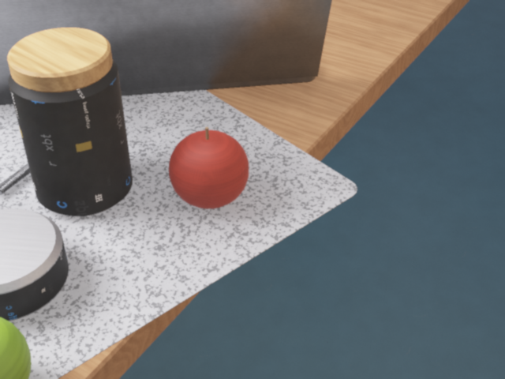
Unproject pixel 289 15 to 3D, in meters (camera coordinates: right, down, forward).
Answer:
(0.033, -0.154, 0.650)

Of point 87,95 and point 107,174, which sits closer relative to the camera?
point 87,95

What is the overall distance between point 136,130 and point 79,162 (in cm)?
13.8

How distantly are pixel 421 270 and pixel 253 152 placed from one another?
911 mm

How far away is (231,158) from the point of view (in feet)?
1.805

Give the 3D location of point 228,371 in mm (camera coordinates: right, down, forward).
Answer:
(-42, 317, 1274)

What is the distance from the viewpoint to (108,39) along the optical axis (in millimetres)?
645

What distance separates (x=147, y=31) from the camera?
2.111 feet

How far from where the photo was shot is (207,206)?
1.844 feet

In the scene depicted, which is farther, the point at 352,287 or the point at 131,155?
the point at 352,287

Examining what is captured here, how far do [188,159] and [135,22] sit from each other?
0.520ft

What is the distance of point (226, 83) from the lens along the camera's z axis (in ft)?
2.363

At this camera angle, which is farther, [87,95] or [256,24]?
[256,24]

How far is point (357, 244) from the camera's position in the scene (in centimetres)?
152.4

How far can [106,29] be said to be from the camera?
0.635m

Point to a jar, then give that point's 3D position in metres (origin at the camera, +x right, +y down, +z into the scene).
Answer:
(71, 120), at (-0.127, -0.048, 0.513)

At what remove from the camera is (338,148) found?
1789 millimetres

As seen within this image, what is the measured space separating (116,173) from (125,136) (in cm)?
2.9
